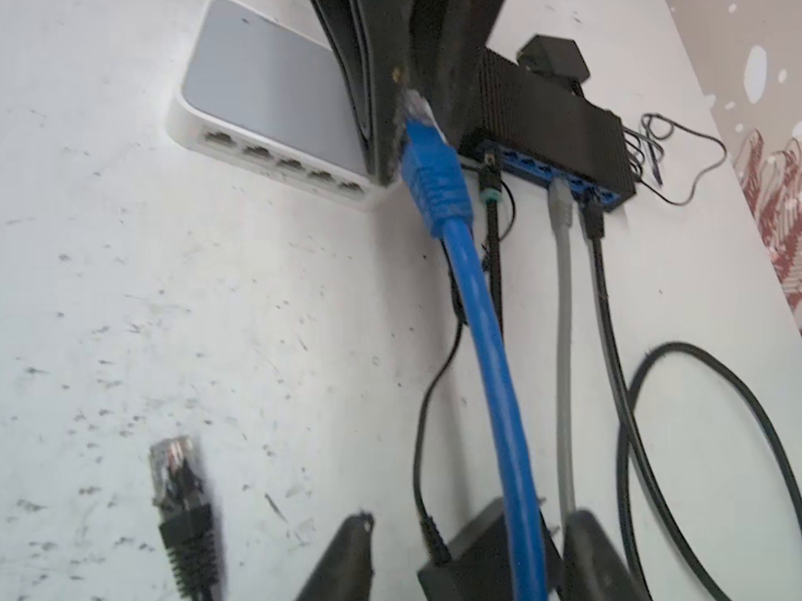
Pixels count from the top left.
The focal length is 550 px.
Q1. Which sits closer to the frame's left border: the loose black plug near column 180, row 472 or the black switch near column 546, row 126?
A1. the loose black plug

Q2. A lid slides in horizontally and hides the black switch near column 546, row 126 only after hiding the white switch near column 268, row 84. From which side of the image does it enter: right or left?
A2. left

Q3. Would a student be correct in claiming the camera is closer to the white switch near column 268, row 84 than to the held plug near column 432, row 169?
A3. no

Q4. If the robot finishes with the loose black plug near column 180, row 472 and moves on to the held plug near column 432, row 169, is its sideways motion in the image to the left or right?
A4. right

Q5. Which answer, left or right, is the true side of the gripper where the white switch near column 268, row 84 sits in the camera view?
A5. left

